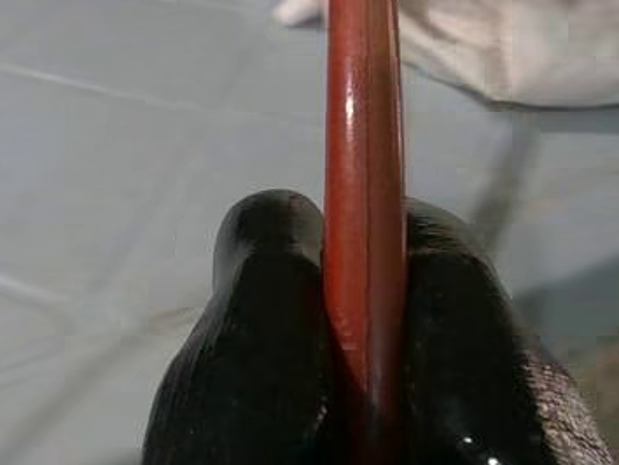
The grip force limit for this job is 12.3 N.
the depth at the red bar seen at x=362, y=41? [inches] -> About 3.1 inches
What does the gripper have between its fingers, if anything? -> A long, glossy red bar
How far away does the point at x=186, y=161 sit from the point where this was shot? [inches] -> About 9.8 inches
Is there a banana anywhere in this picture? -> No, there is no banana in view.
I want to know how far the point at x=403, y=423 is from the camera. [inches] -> About 2.5 inches
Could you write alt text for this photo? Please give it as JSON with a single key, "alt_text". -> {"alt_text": "Two black gripper fingers around a long, shiny red bar, above a pale grey surface with faint lines."}
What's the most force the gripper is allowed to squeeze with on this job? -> 12.3 N
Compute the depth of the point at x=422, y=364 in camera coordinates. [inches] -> About 2.4 inches
